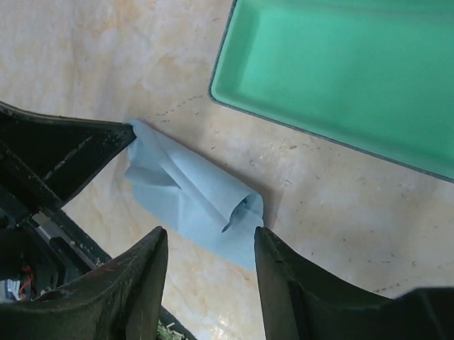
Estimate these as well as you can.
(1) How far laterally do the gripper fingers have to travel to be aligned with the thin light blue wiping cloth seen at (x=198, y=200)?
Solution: left by 1.1 centimetres
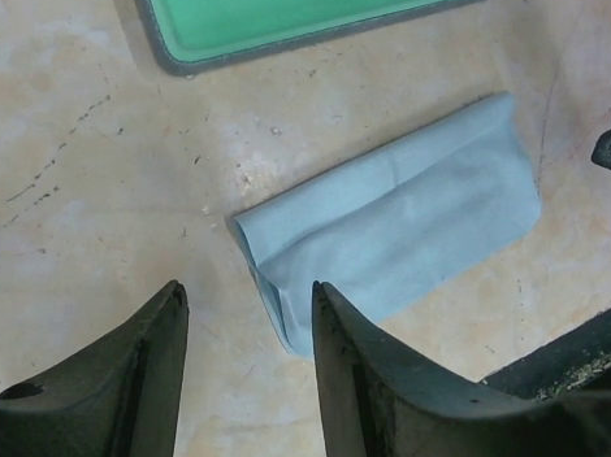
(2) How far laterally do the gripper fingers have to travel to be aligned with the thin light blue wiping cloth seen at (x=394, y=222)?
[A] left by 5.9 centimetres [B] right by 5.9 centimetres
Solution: B
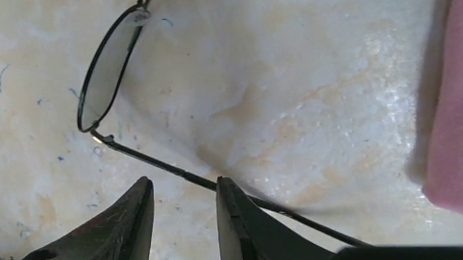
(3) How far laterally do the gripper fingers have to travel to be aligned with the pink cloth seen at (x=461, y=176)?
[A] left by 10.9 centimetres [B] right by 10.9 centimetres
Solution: B
